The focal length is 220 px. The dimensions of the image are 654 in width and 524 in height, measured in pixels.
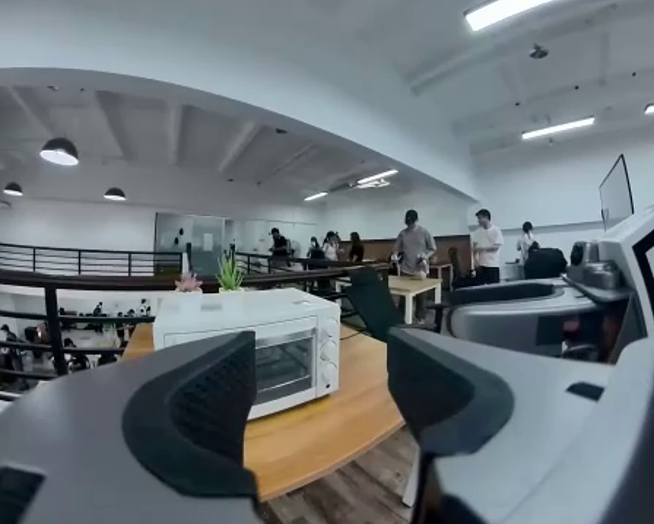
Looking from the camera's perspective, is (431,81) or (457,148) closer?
(431,81)

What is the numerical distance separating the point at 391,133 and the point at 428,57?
1243mm

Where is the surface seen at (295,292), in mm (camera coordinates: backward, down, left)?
(-691, 97, 98)

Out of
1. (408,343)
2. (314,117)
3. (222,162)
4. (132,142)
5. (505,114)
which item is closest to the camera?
(408,343)

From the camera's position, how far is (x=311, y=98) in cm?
151.8

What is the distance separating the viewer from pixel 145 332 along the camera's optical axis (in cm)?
82.4

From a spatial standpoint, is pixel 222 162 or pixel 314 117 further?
pixel 222 162

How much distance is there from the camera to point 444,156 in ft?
10.137

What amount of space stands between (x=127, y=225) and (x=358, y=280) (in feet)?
19.315

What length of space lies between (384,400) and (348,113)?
7.098ft

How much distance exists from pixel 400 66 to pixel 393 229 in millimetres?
3739

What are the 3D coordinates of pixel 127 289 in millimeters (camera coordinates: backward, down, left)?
(-916, 182, 1026)

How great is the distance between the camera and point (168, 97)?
3.225 ft

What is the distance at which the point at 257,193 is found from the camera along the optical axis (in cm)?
573.7

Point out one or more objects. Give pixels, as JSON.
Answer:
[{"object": "oven", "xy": [263, 353]}]

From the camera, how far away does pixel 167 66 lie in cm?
83.4

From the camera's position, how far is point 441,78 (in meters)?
2.099

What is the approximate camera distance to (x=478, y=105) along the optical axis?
2.635 m
